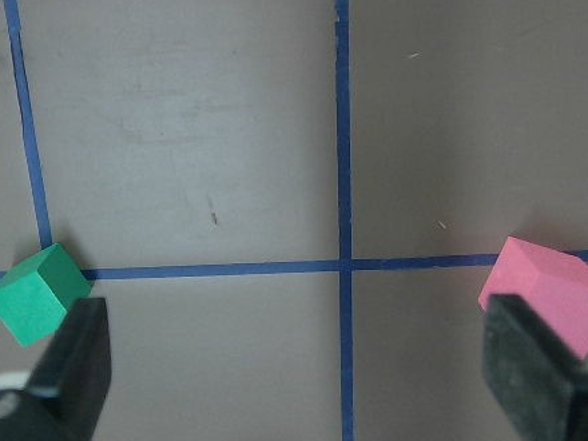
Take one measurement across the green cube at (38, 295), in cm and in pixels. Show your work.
True size ≈ 6.7 cm
Edges: (3, 322), (76, 267)
Size in pixels = √((76 − 3)² + (322 − 267)²) = 91 px
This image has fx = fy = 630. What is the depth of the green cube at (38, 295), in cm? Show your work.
Depth = focal length × true size ÷ size in pixels = 630 × 6.7 ÷ 91 = 46.4 cm
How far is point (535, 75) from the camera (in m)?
0.451
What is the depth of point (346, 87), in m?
0.459
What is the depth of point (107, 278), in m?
0.511
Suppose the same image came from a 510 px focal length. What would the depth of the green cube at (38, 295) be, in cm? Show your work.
Depth = focal length × true size ÷ size in pixels = 510 × 6.7 ÷ 91 = 37.5 cm
